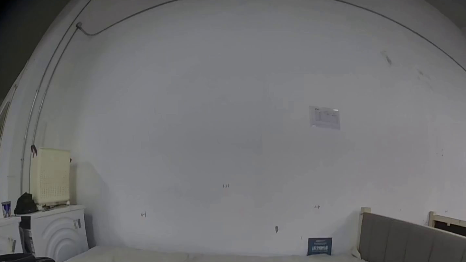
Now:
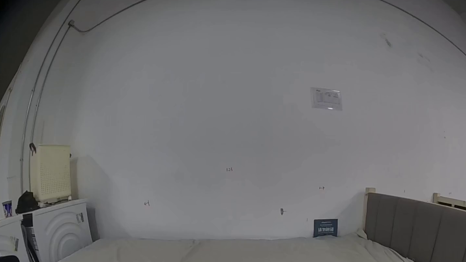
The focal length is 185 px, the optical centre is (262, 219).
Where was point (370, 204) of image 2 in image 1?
[364, 224]
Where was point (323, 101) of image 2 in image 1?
[321, 119]
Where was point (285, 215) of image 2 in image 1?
[280, 232]
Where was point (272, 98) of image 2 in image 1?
[271, 116]
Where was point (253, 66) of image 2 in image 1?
[253, 83]
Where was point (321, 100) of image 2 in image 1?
[320, 118]
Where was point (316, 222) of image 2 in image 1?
[310, 240]
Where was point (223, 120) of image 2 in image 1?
[222, 136]
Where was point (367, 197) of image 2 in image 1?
[362, 216]
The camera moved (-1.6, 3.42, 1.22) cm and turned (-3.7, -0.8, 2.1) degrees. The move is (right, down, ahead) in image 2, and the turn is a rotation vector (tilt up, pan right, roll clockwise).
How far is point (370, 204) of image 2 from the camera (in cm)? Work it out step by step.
Same point in image 1: (364, 224)
Lens distortion: too large to triangulate
Estimated depth: about 107.8 cm
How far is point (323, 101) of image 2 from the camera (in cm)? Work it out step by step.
Same point in image 1: (321, 119)
Lens distortion: too large to triangulate
Estimated depth: about 106.4 cm
